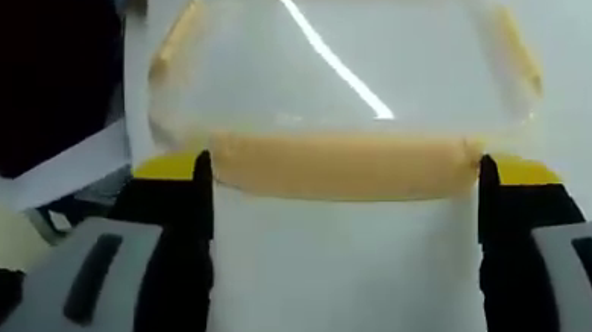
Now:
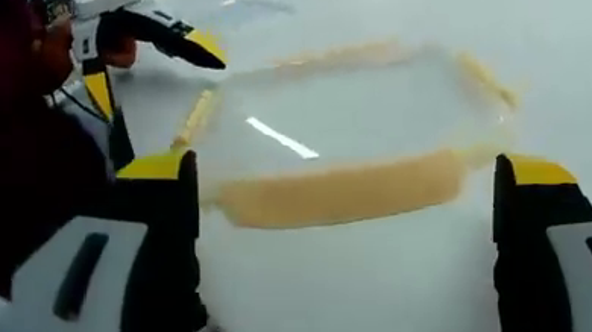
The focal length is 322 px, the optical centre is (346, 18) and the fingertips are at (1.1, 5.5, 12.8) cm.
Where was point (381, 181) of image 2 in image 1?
[376, 161]
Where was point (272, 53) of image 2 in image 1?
out of view
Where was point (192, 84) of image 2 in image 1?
out of view
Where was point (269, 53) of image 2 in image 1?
out of view
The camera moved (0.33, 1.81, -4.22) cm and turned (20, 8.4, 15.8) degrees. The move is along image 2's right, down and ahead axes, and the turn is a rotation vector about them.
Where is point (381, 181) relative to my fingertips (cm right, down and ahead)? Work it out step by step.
Match in image 1: (376, 161)
Lens distortion: significant, but it mostly cancels in the depth
Without the rotation = (376, 161) rotated by (-20, -8.4, -15.8) degrees = (395, 311)
Parallax in y = 311 - 181 = 130 px
Pixels from centre = 311 - 18 = 293 px
Depth = (focal length * move down - pixels from centre * move ahead) / parallax = (322 * 1.81 - 293 * (-4.22)) / 130 = (582.82 - (-1236.46)) / 130 = 1819.28 / 130 = 14.0 cm
Right of the camera ≈ 1.7 cm
Down from the camera ≈ 7.8 cm
Offset = (right, down, depth) - fingertips = (1.7, 7.8, 14.0) - (1.1, 5.5, 12.8) = (0.6, 2.3, 1.2) cm
Would closing now pinch that exact spot? no
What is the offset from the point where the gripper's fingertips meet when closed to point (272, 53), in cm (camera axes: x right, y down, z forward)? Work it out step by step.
Match in image 1: out of view, so can't triangulate
Depth ≈ 32.4 cm
Right of the camera ≈ -7.6 cm
Down from the camera ≈ 3.6 cm
Offset = (right, down, depth) - fingertips = (-7.6, 3.6, 32.4) - (1.1, 5.5, 12.8) = (-8.7, -1.9, 19.6) cm
Would closing now pinch that exact spot? no
